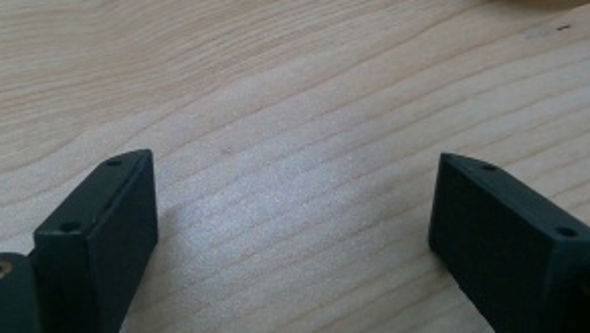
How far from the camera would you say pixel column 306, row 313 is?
around 9.8 cm
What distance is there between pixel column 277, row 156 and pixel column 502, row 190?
around 5.6 cm
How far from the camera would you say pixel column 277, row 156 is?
around 11.7 cm
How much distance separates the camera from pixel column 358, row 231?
around 10.9 cm
